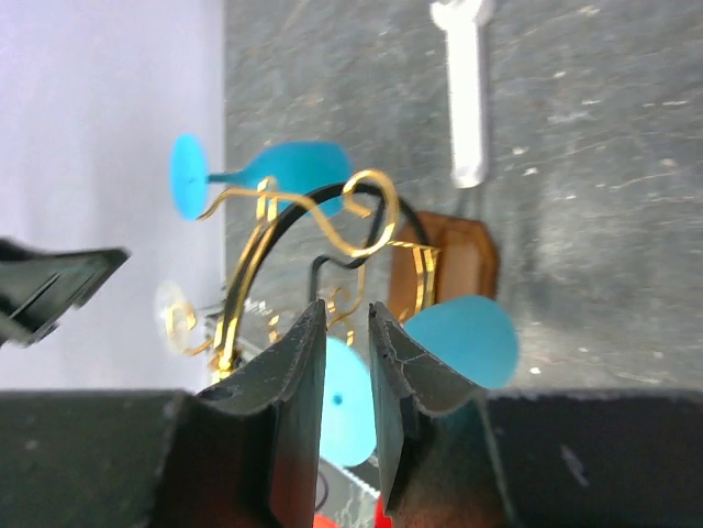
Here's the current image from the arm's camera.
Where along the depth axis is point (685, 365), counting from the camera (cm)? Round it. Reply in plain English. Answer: Point (685, 365) has a depth from the camera of 35 cm.
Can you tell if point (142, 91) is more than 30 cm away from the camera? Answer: yes
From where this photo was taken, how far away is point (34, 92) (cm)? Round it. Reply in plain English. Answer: Point (34, 92) appears at a camera distance of 65 cm.
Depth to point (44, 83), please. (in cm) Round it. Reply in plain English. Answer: The z-distance from the camera to point (44, 83) is 66 cm.
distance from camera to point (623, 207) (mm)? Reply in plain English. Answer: Measured from the camera, point (623, 207) is 369 mm away.
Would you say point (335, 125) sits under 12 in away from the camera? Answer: no
